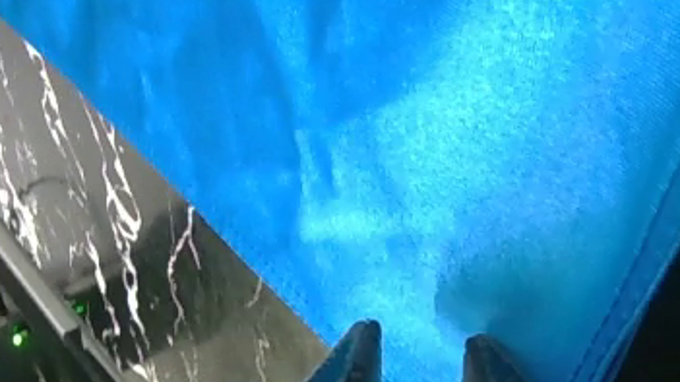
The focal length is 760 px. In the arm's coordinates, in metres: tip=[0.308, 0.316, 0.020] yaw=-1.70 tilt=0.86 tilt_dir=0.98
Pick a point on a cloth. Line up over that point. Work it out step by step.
Cloth: at (440, 30)
Where the gripper would land: (442, 329)
Error right in the image: about 0.000 m
Error up in the image: about 0.061 m
Image right, in the arm's axes = (cos(yaw), sin(yaw)) = (cos(-1.70), sin(-1.70)) = (-0.129, -0.992)
Image up, in the arm's axes = (-sin(yaw), cos(yaw)) = (0.992, -0.129)
Move = error right * image right + error up * image up = 0.000 * (-0.129, -0.992) + 0.061 * (0.992, -0.129) = (0.061, -0.008) m
Goal = tip + move = (0.308, 0.316) + (0.061, -0.008) = (0.369, 0.308) m
Distance to move = sqrt(0.061^2 + (-0.008)^2) = 0.062 m
Lined up before moving (within 0.02 m)? 0.062 >= 0.02, so no
